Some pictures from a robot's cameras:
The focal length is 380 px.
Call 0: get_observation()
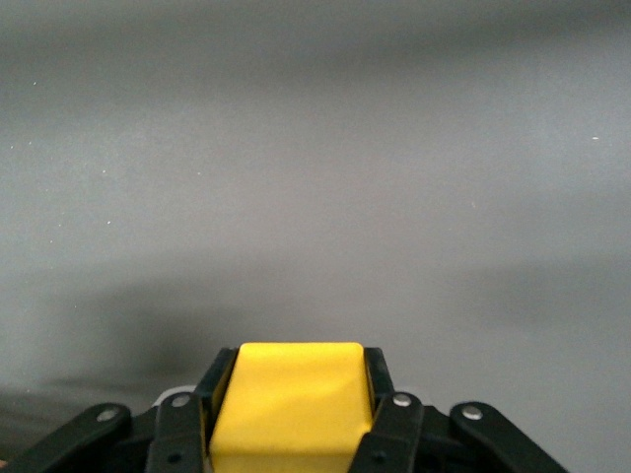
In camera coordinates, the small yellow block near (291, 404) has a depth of 120 mm.
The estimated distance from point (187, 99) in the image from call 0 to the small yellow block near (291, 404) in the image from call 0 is 356 mm.
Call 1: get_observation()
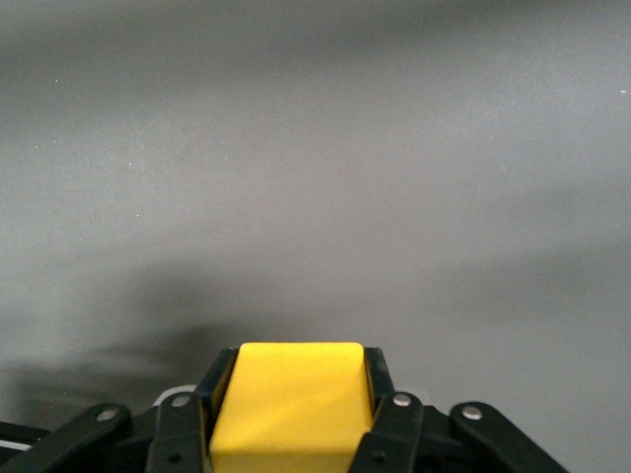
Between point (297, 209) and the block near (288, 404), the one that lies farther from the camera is point (297, 209).
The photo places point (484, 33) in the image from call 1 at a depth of 366 mm.
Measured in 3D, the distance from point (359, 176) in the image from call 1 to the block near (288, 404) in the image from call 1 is 307 mm.
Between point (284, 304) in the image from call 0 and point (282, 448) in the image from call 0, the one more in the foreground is point (282, 448) in the image from call 0.
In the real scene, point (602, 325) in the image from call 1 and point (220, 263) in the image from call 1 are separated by 425 mm, point to point.
